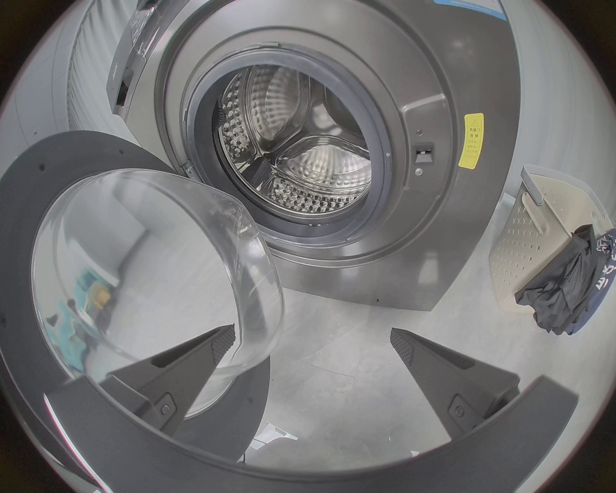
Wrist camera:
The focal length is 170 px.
(1) What distance separates the spot at [369, 133] from the camera (mm)?
Solution: Judging by eye, the spot at [369, 133] is 136 mm from the camera.
(2) Measure the spot at [383, 345] to the spot at [444, 257], straight line. Report lengths in mm.
Solution: The direct distance between the spot at [383, 345] and the spot at [444, 257] works out to 331 mm.
(3) Of the spot at [298, 306] and the spot at [315, 238], which sits deeper in the scene?
Solution: Depth comparison of the spot at [298, 306] and the spot at [315, 238]: the farther is the spot at [298, 306].
(4) Which one is deeper in the image, the spot at [444, 257] or the spot at [383, 345]?
Solution: Measured from the camera, the farther of the spot at [383, 345] and the spot at [444, 257] is the spot at [383, 345].
(5) From where the camera stands, is the spot at [174, 339] or the spot at [428, 277] closer?
Solution: Of the spot at [174, 339] and the spot at [428, 277], nearest the camera position is the spot at [428, 277].
(6) What is the distance between the spot at [369, 133] and the spot at [298, 306], measured point to point (mm)?
Solution: Measured in 3D, the distance from the spot at [369, 133] to the spot at [298, 306] is 573 mm.
(7) Can you estimate how far the spot at [315, 238] is from the spot at [174, 339] (mm)?
Solution: The spot at [315, 238] lies at a distance from the spot at [174, 339] of about 995 mm.
